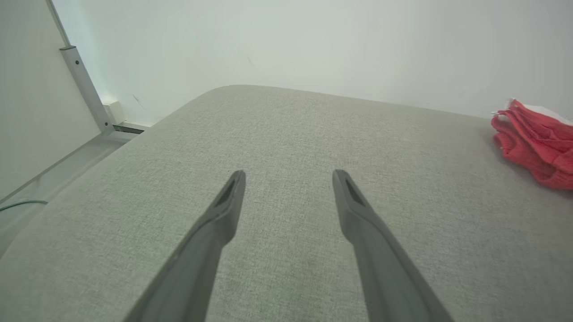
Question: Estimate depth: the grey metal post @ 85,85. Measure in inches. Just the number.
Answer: 27.7

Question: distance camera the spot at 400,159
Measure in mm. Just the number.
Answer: 266

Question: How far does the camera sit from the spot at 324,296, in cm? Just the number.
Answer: 16.1

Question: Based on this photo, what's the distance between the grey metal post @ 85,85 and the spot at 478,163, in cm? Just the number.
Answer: 106.5

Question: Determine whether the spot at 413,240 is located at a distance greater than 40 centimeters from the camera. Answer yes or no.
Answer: no

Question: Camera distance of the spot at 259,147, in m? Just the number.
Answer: 0.282

